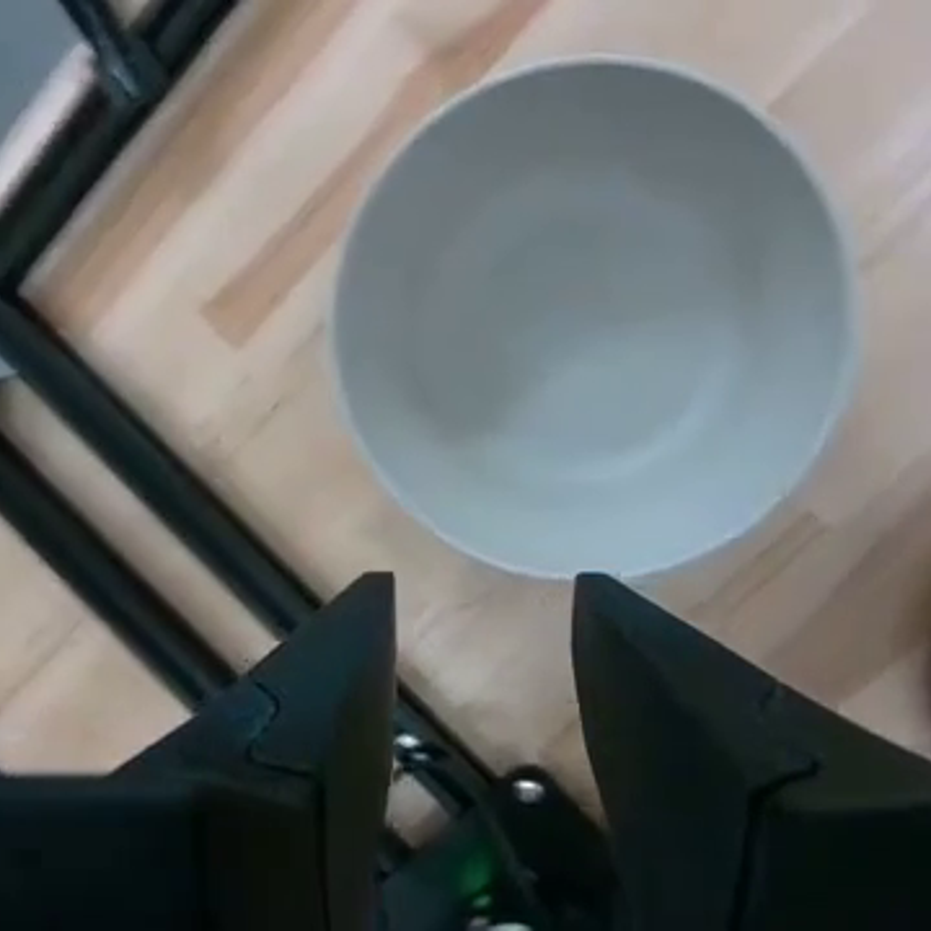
Is the bowl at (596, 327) located at the right of the gripper, in this picture?
yep
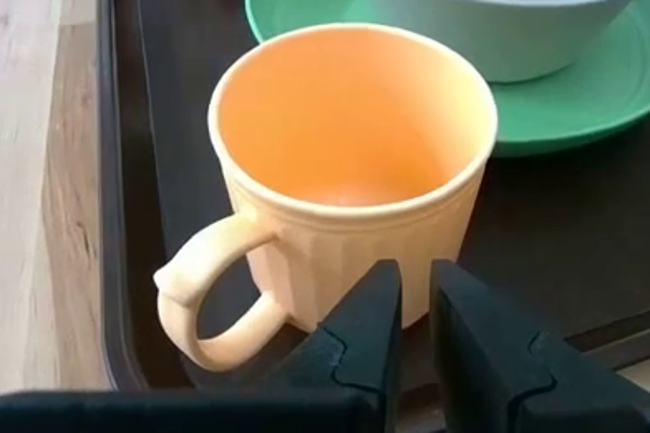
Is the cup at (352, 118) located at the right of the gripper, in this picture?
nope
